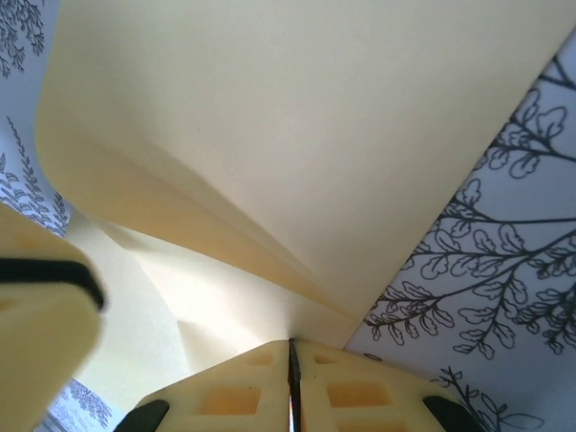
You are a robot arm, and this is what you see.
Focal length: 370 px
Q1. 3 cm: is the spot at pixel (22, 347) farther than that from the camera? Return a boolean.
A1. true

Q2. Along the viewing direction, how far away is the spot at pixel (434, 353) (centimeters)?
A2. 7.0

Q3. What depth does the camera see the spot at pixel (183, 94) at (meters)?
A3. 0.081

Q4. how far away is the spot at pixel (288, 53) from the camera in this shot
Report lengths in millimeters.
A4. 64

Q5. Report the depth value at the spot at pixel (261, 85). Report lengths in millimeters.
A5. 69

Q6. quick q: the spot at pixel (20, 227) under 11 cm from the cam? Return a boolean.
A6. true

